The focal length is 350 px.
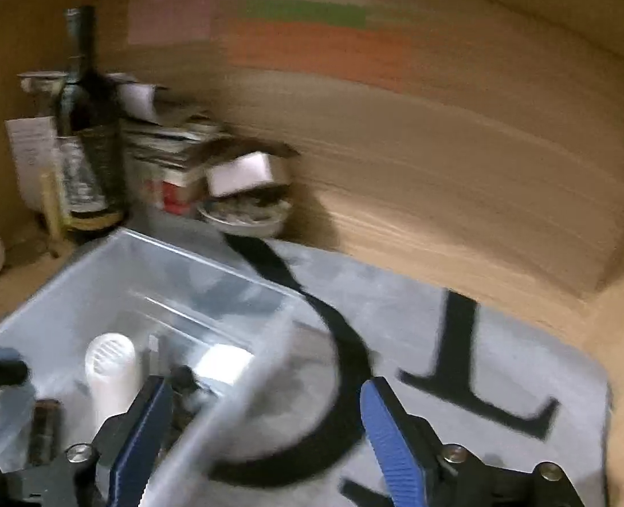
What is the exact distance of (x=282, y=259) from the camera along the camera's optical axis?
385 millimetres

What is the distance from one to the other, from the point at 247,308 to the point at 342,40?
11.92 inches

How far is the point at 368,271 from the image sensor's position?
15.61 inches

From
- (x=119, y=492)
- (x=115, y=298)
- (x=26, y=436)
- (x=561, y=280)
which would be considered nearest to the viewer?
(x=119, y=492)

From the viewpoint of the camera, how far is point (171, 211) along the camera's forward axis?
0.388 m

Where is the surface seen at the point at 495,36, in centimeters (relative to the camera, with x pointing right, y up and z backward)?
(19.7, 22.9, -28.1)

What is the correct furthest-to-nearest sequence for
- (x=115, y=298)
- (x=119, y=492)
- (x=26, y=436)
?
(x=115, y=298) > (x=26, y=436) > (x=119, y=492)

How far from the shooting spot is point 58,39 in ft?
1.141

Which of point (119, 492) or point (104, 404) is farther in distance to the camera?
point (104, 404)

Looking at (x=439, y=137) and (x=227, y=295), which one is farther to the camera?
(x=439, y=137)

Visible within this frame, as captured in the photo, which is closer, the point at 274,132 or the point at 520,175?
the point at 520,175

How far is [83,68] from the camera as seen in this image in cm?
26.0

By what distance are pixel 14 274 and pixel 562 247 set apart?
67.0 centimetres

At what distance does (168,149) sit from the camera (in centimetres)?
34.0

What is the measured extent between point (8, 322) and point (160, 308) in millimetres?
139

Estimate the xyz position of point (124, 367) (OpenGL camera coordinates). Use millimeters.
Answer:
(-123, -73, -201)

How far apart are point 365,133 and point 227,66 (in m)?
0.191

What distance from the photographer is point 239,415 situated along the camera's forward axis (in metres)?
0.229

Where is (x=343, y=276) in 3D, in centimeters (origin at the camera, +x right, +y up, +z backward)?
(3.4, -2.5, -38.2)

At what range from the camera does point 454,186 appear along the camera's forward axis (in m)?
0.380

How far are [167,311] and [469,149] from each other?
35.1 cm

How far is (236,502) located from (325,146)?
37.1cm

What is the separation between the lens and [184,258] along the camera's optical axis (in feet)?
0.832
